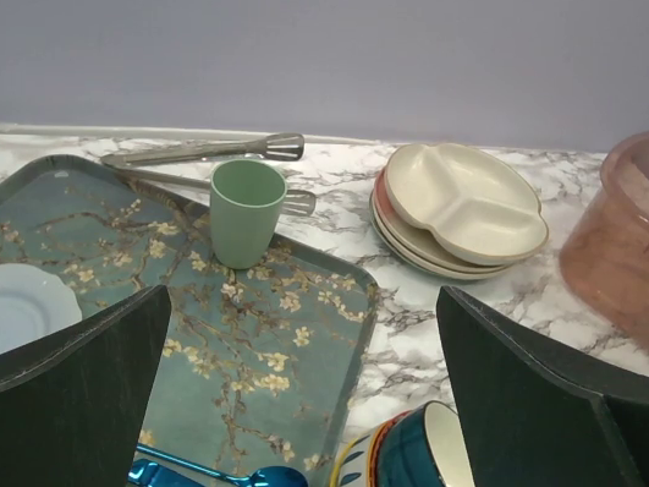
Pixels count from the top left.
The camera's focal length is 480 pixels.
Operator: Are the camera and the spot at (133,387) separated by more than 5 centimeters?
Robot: Yes
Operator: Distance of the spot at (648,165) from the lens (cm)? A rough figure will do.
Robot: About 69 centimeters
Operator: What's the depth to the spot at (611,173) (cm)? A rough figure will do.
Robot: About 56 centimeters
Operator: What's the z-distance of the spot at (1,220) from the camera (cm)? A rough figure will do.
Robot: About 52 centimeters
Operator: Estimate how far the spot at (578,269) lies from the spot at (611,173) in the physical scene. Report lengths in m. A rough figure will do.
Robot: About 0.13 meters
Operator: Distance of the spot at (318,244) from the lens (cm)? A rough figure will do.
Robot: About 60 centimeters
